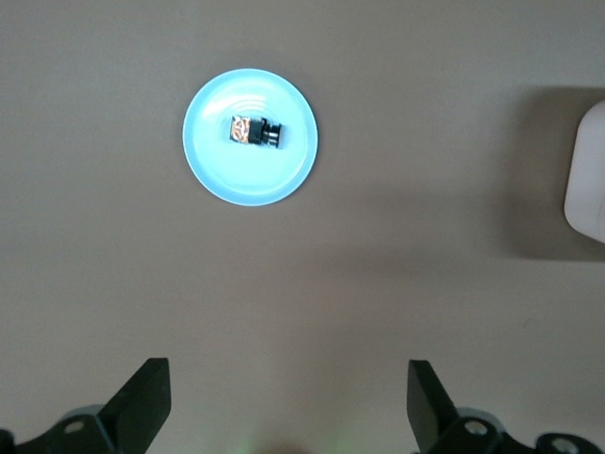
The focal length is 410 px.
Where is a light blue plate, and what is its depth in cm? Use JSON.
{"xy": [247, 175], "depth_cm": 58.2}
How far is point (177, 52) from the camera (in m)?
0.55
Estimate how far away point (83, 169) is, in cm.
57.6
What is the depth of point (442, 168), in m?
0.59
